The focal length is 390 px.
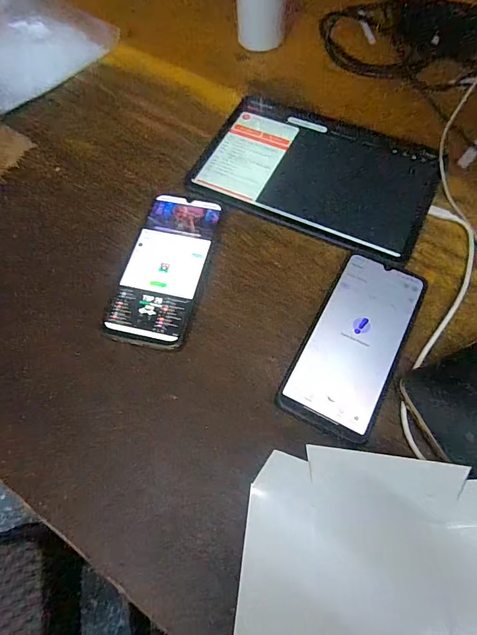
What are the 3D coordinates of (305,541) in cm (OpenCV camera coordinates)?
(4.7, 15.5, 26.9)

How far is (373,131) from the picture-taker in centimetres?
45.1

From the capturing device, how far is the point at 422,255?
0.381 meters

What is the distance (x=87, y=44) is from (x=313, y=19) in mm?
316

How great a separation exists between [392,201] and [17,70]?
0.493m

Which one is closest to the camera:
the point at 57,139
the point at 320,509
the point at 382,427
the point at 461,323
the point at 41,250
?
the point at 320,509

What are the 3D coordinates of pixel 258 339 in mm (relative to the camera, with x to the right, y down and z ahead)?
(18, 20, 354)

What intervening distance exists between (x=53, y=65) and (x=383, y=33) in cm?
44.2

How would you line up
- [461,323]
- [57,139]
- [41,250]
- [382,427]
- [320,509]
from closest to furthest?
[320,509], [382,427], [461,323], [41,250], [57,139]

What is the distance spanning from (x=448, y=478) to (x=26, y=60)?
0.654 meters

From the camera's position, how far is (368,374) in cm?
32.3

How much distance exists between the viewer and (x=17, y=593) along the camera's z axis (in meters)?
0.527

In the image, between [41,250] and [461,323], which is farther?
[41,250]

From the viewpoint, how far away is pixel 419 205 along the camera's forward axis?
401 mm

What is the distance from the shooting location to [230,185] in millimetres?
423

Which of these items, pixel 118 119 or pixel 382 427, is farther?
pixel 118 119

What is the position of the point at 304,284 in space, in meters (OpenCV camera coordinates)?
(0.064, -0.032, 0.374)

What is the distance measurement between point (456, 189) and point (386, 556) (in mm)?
365

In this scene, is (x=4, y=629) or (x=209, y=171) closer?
(x=209, y=171)

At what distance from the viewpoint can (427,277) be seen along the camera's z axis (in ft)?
1.213

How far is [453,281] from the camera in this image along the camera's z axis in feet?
1.207

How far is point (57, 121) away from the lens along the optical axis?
18.90 inches

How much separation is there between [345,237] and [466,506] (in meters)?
0.252
